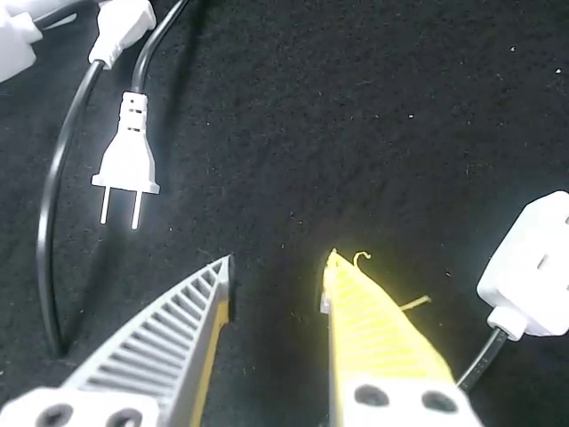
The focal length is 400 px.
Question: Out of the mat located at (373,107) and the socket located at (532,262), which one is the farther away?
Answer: My answer is the mat.

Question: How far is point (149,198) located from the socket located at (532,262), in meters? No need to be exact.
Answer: It's about 0.15 meters.

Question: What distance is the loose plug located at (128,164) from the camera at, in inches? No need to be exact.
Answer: It's roughly 6 inches from the lens.

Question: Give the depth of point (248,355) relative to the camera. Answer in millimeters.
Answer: Looks like 150 millimeters.

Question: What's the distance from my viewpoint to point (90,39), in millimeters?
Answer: It's roughly 185 millimeters from the lens.

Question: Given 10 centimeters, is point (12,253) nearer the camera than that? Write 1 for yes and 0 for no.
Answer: 0

